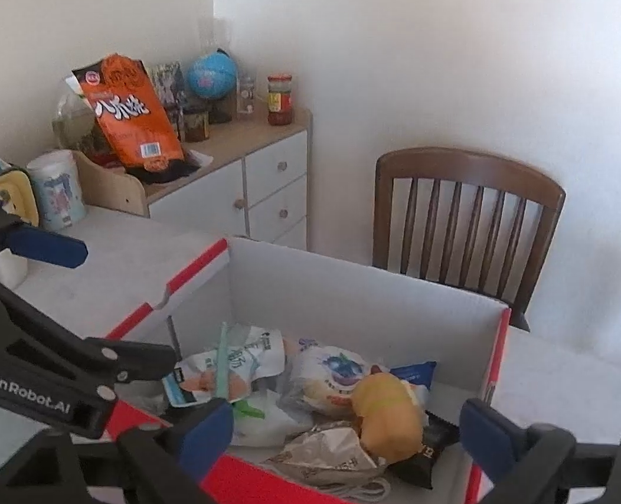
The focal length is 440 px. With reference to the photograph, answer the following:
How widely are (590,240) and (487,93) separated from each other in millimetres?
442

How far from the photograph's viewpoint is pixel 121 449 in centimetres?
7.7

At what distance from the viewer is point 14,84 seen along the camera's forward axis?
2.303 ft

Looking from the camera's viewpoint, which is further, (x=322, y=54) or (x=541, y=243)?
(x=322, y=54)

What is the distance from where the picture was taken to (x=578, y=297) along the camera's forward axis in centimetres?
100.4

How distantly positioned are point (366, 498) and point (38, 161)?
749 mm

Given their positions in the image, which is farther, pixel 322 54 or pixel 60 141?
pixel 322 54

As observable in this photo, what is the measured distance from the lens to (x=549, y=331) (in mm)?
1091

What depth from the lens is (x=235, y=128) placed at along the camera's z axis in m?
1.138

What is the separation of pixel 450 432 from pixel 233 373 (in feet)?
0.605

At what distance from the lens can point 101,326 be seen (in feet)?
1.578

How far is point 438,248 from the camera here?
1093mm

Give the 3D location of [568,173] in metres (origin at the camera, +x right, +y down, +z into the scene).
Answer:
(0.600, -0.201, 0.897)

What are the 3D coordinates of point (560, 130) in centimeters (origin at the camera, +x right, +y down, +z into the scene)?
(56.2, -29.6, 86.6)

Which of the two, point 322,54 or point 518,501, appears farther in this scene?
point 322,54

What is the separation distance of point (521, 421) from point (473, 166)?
0.723 metres

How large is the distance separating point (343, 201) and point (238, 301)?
2.715 ft

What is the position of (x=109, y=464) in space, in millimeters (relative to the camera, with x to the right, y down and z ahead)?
(-43, 42, 76)

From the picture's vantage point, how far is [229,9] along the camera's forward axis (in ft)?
3.705

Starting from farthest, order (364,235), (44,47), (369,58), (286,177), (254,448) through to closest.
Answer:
(364,235) > (286,177) > (369,58) > (44,47) > (254,448)

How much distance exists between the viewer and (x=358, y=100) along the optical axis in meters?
1.088

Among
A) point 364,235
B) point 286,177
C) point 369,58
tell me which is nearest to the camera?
point 369,58

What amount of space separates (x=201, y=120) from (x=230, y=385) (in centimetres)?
83.3
